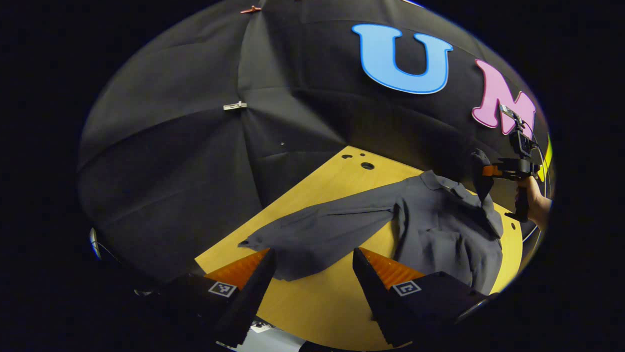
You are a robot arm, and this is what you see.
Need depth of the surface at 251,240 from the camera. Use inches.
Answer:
About 11 in.
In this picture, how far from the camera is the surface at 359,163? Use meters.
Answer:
I'd say 0.62 m.
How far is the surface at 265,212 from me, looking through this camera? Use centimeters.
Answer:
I'd say 38 cm.
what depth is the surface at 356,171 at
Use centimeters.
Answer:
It's 56 cm away.
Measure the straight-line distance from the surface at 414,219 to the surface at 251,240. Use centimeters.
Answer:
Best guess: 38 cm.
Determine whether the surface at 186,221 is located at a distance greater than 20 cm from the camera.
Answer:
yep
